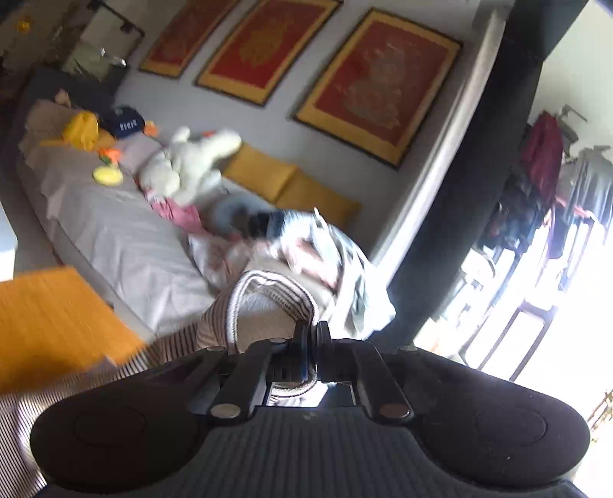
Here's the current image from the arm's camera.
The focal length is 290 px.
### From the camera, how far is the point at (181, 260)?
83.1 centimetres

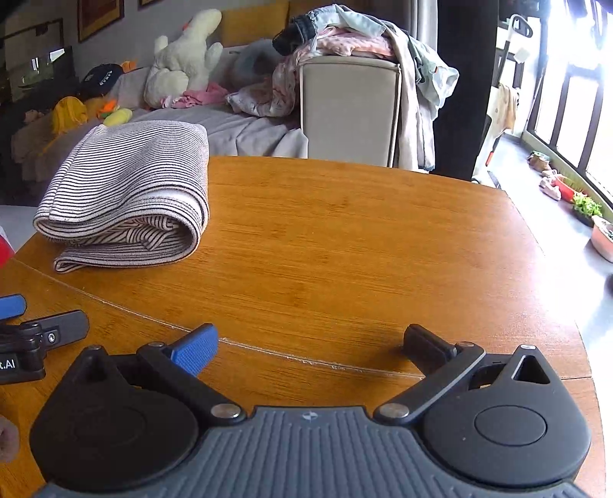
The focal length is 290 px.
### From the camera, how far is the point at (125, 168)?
20.2 centimetres

